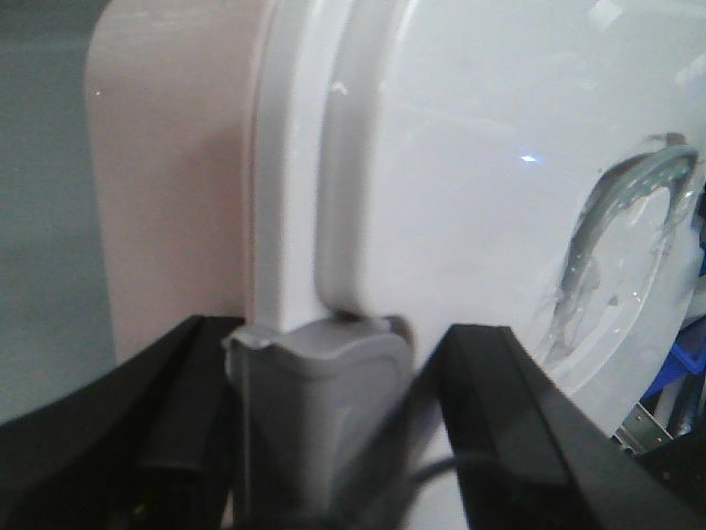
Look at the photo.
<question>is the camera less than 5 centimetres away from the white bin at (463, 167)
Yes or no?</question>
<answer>No</answer>
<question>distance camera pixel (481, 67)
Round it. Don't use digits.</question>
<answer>Nine centimetres</answer>
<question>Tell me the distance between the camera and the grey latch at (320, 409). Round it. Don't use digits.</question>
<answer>Nine centimetres</answer>
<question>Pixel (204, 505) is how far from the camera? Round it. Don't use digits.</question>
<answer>Eight centimetres</answer>
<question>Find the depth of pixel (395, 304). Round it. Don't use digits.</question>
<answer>Ten centimetres</answer>
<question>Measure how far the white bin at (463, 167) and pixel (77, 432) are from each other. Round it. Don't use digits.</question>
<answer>Eight centimetres</answer>
